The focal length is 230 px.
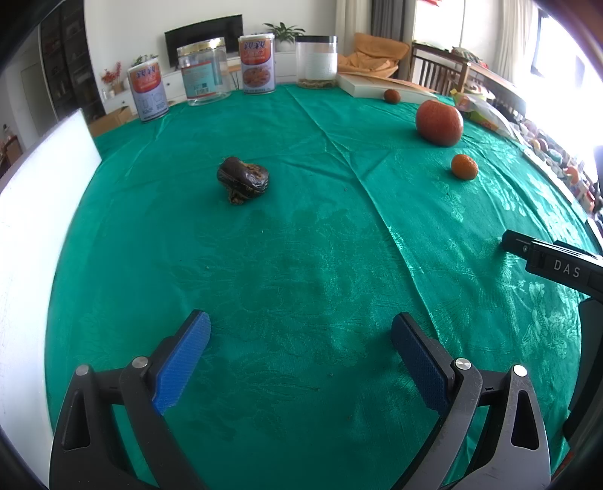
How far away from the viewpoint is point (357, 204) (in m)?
0.167

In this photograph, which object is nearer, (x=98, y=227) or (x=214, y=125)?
(x=98, y=227)

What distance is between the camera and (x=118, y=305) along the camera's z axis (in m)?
0.115

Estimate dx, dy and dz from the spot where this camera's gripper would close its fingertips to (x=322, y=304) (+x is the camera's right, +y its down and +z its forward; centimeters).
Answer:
(1.3, -0.6, -1.0)

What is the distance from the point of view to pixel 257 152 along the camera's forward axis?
0.700 feet

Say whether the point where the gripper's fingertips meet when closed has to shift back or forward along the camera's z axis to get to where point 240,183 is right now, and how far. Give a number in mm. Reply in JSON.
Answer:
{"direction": "forward", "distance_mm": 20}

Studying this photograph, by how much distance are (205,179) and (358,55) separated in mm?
2309

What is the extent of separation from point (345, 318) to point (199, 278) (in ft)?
0.285

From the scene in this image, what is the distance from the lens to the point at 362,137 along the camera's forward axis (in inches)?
9.35

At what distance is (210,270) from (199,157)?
14.4 centimetres

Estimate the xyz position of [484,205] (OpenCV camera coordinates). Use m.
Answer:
(0.184, -0.043, 0.173)

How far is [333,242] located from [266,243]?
0.042 meters

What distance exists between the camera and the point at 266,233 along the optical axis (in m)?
0.150

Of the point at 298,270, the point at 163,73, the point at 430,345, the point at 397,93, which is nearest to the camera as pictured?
the point at 430,345

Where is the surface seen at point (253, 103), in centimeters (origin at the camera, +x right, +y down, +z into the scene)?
(-7.3, -23.5, 31.6)

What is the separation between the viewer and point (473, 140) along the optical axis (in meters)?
0.273

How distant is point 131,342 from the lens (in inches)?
4.02

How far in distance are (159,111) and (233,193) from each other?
1.124 ft

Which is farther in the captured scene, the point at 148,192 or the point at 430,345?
the point at 148,192

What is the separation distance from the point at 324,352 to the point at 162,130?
36.4 cm

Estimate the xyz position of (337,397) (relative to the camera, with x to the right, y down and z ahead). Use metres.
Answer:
(0.018, 0.069, 0.091)

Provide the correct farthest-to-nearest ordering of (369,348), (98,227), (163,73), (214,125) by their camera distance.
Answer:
(163,73)
(214,125)
(98,227)
(369,348)

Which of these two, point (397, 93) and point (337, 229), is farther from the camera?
point (397, 93)

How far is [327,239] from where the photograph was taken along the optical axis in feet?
0.481

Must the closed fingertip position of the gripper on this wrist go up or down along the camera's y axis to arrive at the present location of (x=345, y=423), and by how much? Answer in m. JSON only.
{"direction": "down", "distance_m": 0.045}

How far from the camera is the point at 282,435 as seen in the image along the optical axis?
0.263 feet

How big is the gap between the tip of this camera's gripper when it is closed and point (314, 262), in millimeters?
30
